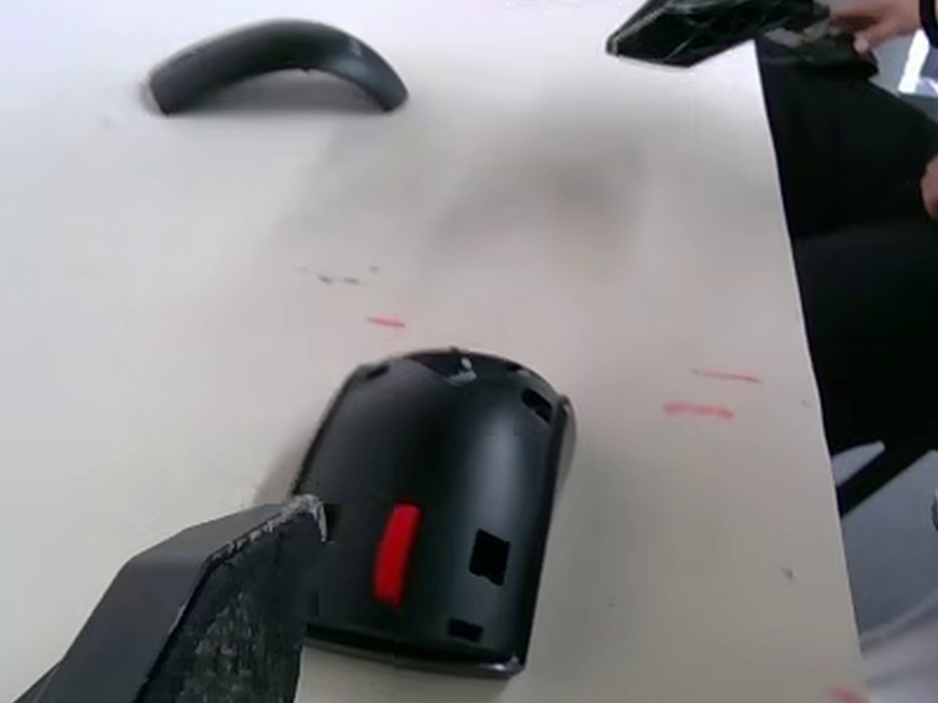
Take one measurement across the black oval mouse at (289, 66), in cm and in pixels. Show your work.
Actual size ~ 10.0 cm
Opposite edges: (155, 68), (390, 66)
Size in the image = sqrt((390 - 155)**2 + (68 - 66)**2) = 235 px
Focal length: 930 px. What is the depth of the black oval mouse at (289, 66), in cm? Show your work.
Depth = focal length * actual size / size in the image = 930 * 10.0 / 235 = 39.6 cm
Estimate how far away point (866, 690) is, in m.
0.197
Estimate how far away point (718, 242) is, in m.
0.346
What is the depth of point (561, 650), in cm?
19.8
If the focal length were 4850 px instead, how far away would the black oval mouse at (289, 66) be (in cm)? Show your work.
Depth = focal length * actual size / size in the image = 4850 * 10.0 / 235 = 206.4 cm
